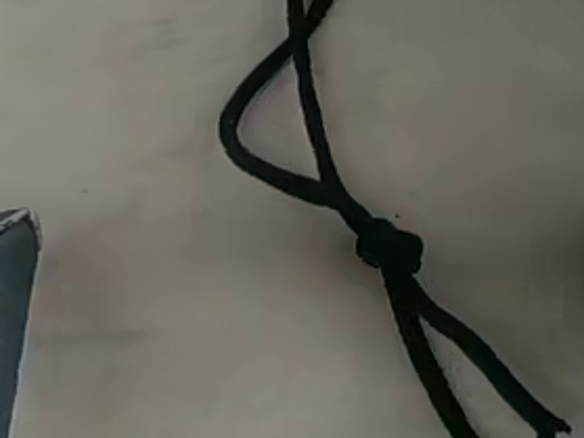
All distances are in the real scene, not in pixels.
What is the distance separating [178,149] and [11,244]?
1.21 inches

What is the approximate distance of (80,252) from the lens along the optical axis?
0.107m

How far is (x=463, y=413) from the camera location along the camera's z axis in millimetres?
97

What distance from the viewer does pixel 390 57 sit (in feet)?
0.376

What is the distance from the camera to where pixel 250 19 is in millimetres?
119

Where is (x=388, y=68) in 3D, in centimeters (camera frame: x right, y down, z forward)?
(1.3, -2.1, 11.4)

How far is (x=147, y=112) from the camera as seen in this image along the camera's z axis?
115 millimetres

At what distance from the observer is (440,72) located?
0.372 ft

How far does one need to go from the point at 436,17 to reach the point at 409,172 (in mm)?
25

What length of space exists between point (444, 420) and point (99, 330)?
43 mm

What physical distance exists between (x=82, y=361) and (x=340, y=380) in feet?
0.103

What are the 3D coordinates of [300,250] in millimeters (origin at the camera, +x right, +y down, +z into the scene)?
(1, 4, 106)

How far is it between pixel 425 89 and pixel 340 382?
0.041 m

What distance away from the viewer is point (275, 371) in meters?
0.100

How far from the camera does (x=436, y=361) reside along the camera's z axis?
0.326ft

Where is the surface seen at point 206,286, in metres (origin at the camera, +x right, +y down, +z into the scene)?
(-0.011, 0.008, 0.104)

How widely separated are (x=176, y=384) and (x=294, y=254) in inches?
0.85

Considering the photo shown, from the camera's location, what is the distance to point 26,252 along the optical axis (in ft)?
0.305
